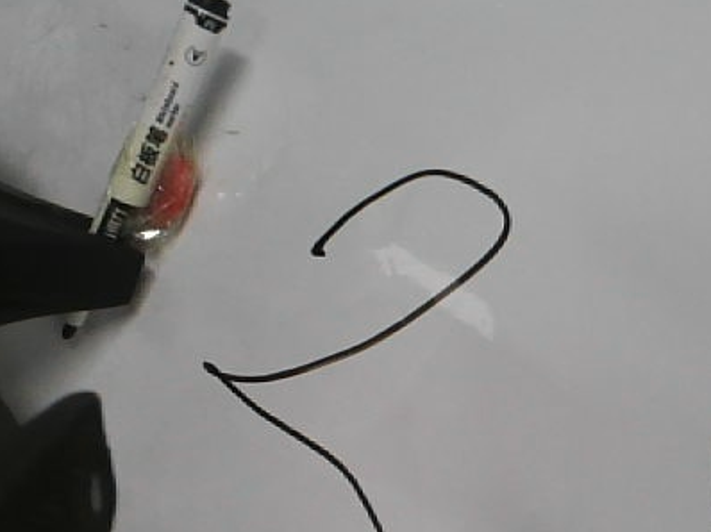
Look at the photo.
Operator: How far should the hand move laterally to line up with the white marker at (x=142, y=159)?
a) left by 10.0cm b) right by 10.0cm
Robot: a
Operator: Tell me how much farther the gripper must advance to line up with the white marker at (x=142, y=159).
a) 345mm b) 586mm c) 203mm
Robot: c
